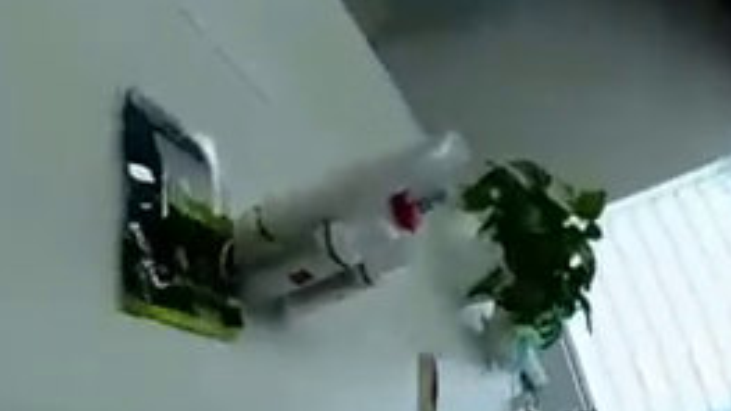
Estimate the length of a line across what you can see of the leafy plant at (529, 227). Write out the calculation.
Real size: about 35.5 cm
Edges: (516, 322), (538, 168)
Apparent size = sqrt((538 - 516)^2 + (322 - 168)^2) = 156 px
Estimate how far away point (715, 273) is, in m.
2.479
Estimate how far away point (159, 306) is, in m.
0.310
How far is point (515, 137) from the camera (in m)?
2.981
